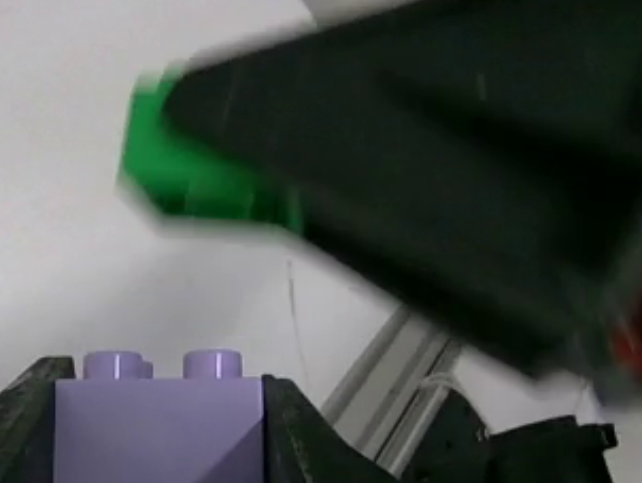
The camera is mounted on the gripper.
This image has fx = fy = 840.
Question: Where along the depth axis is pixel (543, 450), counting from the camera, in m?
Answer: 0.493 m

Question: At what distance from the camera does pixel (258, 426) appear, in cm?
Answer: 13.2 cm

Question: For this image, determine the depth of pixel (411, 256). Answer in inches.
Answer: 5.1 in

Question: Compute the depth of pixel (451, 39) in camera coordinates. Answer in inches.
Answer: 5.6 in

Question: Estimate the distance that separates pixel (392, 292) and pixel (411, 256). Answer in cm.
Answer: 4.6 cm

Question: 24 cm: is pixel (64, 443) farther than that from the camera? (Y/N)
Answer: N

